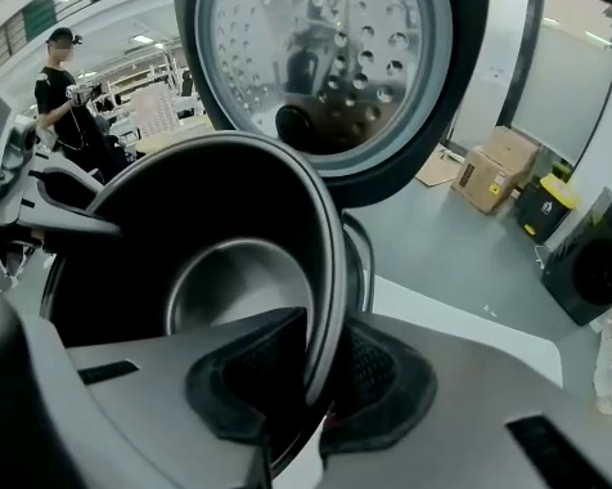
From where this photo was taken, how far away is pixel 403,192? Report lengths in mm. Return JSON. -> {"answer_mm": 1664}
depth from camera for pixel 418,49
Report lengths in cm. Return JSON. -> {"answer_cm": 6.2}
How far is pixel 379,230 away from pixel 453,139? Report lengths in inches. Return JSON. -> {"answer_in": 82.8}
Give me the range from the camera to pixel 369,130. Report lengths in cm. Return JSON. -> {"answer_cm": 12.4}
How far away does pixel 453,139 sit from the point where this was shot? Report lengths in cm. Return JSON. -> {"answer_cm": 204.8}
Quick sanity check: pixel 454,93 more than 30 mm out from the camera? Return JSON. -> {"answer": true}
